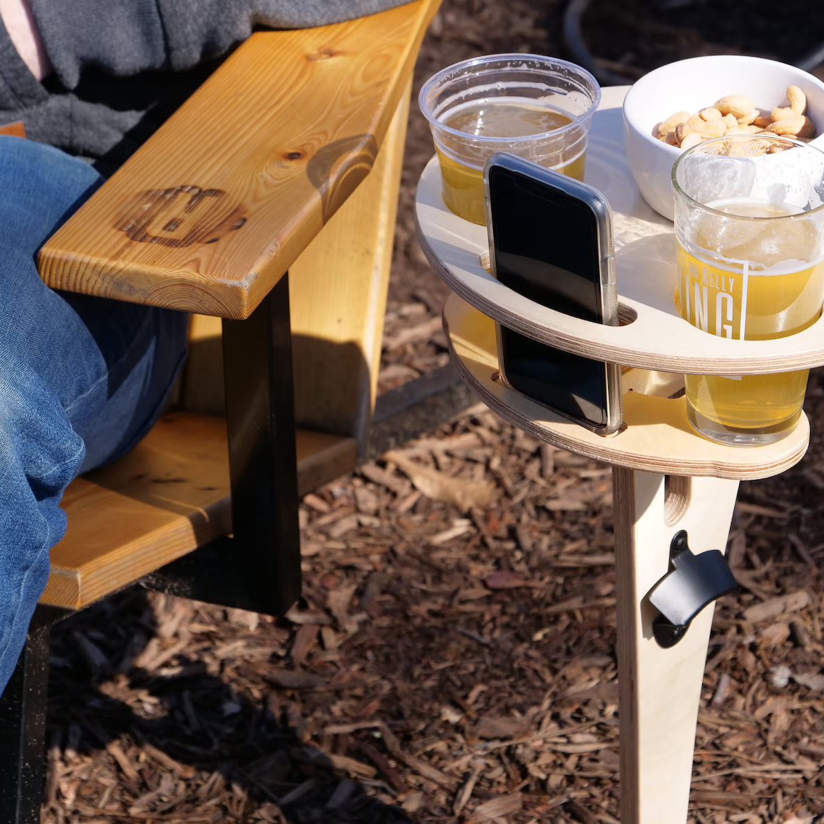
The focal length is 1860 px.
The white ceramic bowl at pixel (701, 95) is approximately 11.0 cm in width.
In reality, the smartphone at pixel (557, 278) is 5.7 cm wide.
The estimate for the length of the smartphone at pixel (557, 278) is 13.6 cm.
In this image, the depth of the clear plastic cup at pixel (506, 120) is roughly 105.3 cm.
